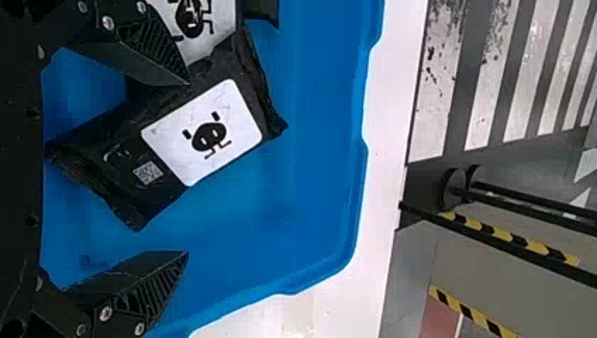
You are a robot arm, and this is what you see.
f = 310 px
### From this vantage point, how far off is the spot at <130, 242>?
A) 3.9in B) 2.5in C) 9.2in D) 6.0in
C)

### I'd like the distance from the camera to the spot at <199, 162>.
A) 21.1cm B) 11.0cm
A)

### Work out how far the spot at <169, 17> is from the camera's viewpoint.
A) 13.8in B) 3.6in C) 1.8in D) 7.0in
D)

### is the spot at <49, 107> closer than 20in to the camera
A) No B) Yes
B)

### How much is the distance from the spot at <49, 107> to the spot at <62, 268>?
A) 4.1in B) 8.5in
A)

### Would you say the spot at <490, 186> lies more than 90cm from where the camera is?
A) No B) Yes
B)

